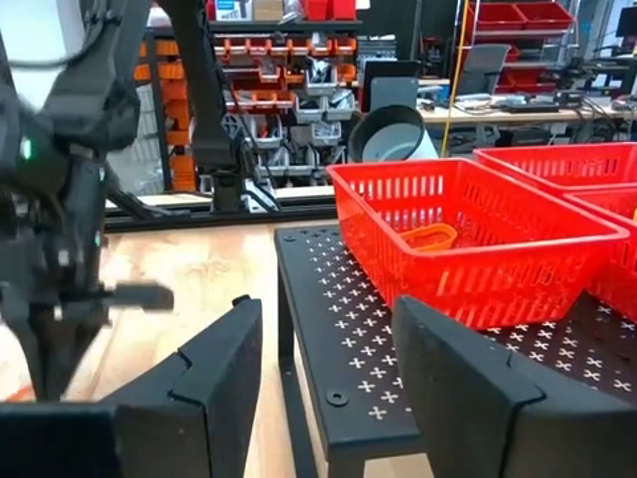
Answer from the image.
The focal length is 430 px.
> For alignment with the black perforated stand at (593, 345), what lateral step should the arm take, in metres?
0.144 m right
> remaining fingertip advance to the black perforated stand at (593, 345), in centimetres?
8.5 cm
